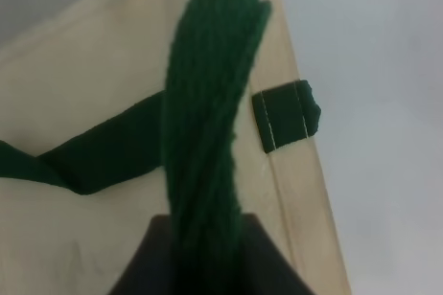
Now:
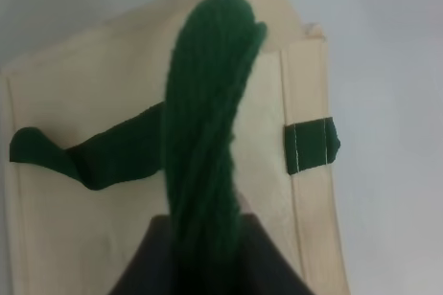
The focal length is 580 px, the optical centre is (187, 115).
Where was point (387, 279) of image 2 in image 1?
[388, 273]
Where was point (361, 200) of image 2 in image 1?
[363, 192]
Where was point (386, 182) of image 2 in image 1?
[389, 173]
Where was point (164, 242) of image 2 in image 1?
on the gripper
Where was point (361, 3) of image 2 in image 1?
out of view
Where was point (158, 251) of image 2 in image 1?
on the gripper
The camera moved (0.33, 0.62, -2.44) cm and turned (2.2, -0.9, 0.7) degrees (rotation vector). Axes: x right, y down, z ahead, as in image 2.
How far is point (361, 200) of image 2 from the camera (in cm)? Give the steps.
In image 1: (363, 192)
Lens distortion: small
With the camera's turn undone = (363, 192) rotated by (-2.2, 0.9, -0.7) degrees = (375, 213)
Shift in x = 375 - 361 = 14 px
Pixels from centre = 375 - 187 = 188 px
Depth = (focal length × move right - pixels from centre × move ahead) / shift = (580 × 0.33 - 188 × (-2.44)) / 14 = (191.4 - (-458.72)) / 14 = 650.12 / 14 = 46.4 cm
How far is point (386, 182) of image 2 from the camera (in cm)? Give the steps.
In image 1: (389, 173)
Lens distortion: small
With the camera's turn undone = (389, 173) rotated by (-2.2, 0.9, -0.7) degrees = (401, 193)
Shift in x = 401 - 386 = 15 px
Pixels from centre = 401 - 187 = 214 px
Depth = (focal length × move right - pixels from centre × move ahead) / shift = (580 × 0.33 - 214 × (-2.44)) / 15 = (191.4 - (-522.16)) / 15 = 713.56 / 15 = 47.6 cm
